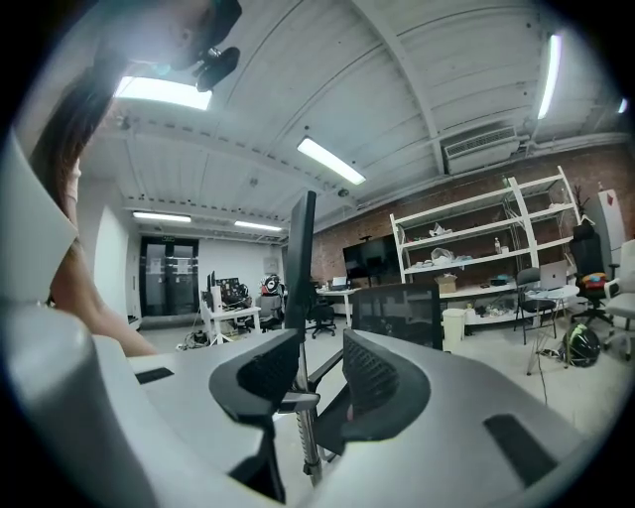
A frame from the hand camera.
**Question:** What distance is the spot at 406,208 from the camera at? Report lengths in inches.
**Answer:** about 117.4 in

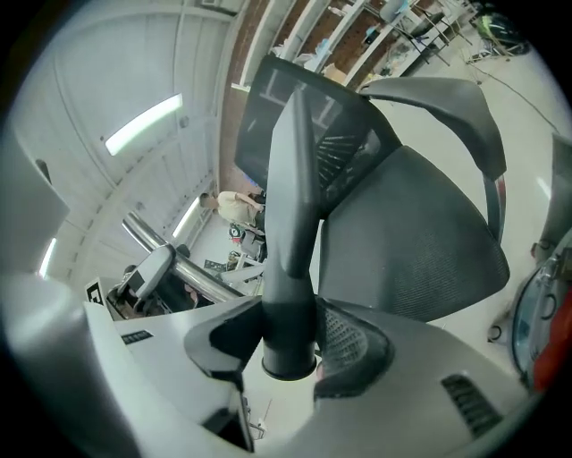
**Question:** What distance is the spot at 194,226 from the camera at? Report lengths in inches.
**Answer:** about 187.9 in

